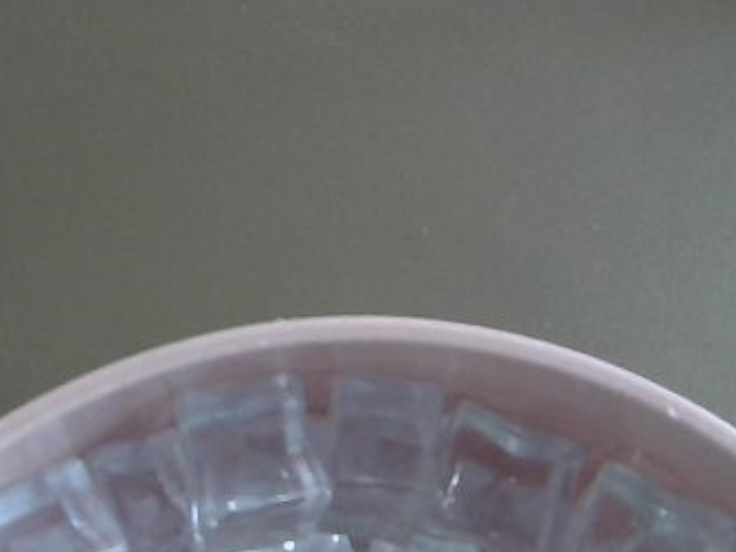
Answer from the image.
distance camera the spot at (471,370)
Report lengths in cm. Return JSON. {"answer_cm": 16.8}
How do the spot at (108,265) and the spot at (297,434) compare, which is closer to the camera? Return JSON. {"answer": "spot at (297,434)"}
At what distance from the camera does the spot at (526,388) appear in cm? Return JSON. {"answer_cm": 17.0}
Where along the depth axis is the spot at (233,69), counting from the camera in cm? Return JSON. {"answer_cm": 24.9}
